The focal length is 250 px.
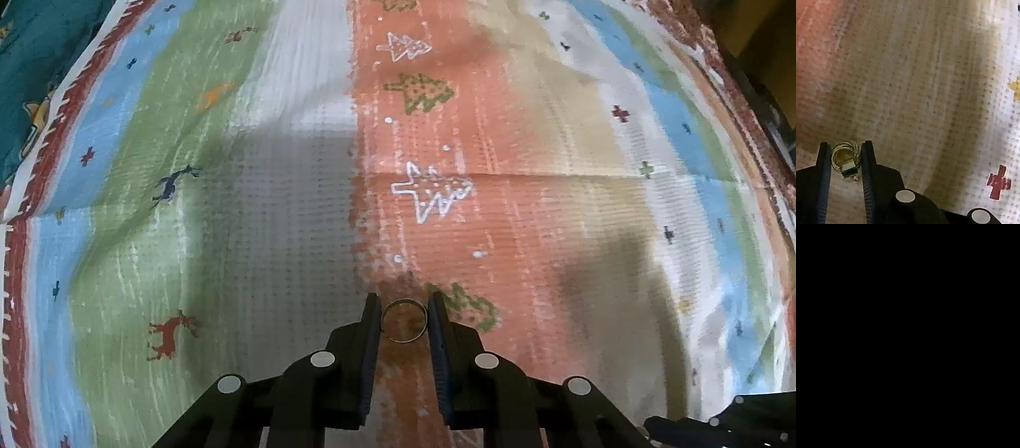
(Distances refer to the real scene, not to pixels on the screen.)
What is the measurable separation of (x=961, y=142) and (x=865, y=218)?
69 millimetres

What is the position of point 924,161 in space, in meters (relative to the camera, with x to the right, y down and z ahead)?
(0.010, 0.028, 0.135)

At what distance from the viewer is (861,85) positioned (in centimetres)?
14.2

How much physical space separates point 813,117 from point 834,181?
40mm

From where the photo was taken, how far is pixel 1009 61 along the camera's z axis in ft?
0.48

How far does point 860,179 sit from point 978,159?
0.223 feet

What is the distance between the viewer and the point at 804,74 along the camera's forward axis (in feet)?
0.46

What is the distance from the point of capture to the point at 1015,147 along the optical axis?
0.452 feet

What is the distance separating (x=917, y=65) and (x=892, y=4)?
0.05 meters

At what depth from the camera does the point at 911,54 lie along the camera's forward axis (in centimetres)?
14.6

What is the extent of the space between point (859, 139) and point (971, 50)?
87 millimetres

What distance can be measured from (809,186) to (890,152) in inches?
2.46

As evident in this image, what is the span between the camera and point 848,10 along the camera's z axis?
0.490ft

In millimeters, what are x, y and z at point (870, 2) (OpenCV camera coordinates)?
(-23, -73, 151)

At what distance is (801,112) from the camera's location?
0.14 metres

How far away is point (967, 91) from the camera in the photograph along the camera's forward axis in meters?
0.14

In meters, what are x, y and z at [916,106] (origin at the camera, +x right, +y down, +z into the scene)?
(0.005, -0.003, 0.141)

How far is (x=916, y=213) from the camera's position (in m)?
0.07
